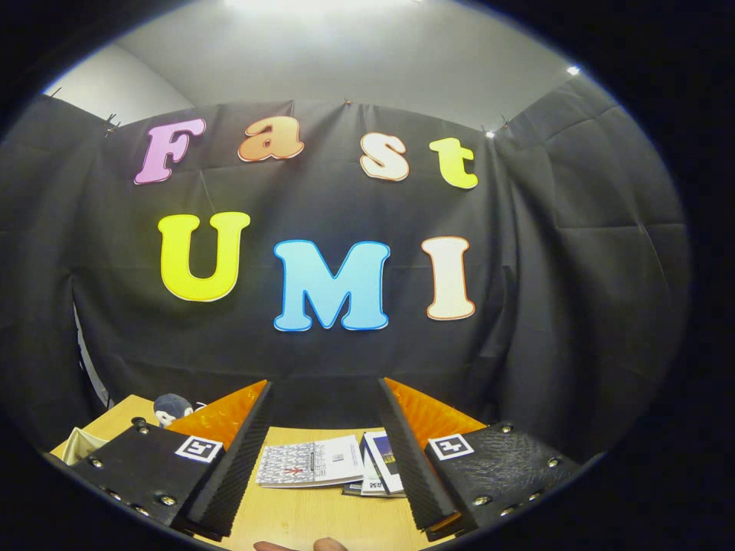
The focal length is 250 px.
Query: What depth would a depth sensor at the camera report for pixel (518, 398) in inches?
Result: 22.1 in
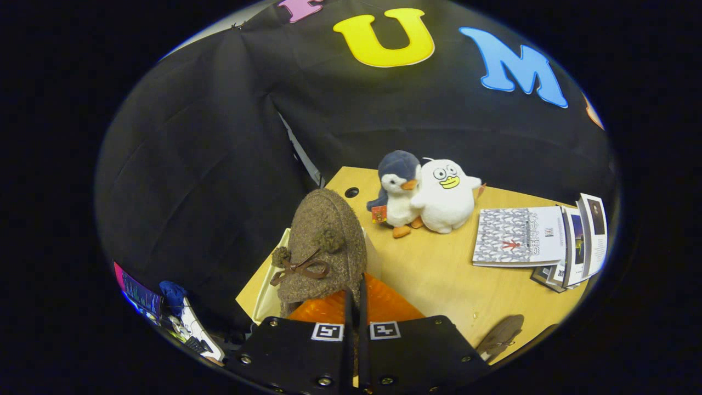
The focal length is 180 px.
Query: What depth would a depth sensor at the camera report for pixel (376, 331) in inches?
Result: 2.4 in
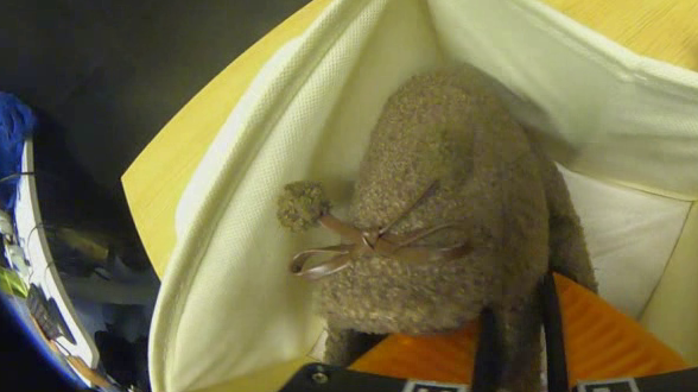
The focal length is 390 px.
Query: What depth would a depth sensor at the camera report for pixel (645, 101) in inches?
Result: 3.6 in
